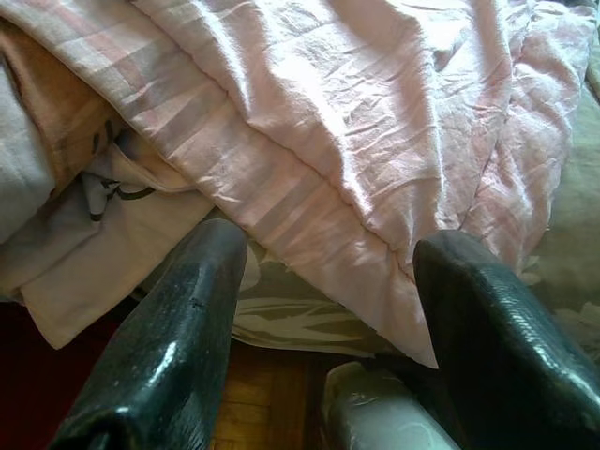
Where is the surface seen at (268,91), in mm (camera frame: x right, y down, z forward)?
(-18, -79, 225)

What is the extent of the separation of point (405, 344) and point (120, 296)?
192 mm

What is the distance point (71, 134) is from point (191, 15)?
9.1 centimetres

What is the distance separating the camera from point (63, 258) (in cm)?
23.2

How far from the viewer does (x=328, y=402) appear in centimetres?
28.5

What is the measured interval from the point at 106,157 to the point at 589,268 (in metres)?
0.314

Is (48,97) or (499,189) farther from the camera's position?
(499,189)

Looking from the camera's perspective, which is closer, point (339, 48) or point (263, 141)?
point (263, 141)

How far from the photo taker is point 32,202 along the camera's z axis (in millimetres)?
194

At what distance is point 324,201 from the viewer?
0.233 meters

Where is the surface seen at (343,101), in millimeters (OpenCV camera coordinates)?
(29, -79, 244)

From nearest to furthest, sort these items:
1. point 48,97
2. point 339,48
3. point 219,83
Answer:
point 48,97 → point 219,83 → point 339,48

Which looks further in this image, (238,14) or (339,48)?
(339,48)

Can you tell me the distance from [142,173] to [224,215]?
5.4 cm

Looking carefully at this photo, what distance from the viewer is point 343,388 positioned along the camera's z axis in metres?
0.283

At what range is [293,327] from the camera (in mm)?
332

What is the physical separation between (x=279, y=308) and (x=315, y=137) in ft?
0.486

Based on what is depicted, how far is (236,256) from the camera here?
0.091 metres

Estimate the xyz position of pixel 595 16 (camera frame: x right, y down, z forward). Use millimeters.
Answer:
(218, -152, 274)

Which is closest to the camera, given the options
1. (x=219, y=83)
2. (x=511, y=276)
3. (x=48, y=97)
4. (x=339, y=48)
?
(x=511, y=276)

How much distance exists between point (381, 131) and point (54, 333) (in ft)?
0.809

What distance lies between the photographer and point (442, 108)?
24.7 cm

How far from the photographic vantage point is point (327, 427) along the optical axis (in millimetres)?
264
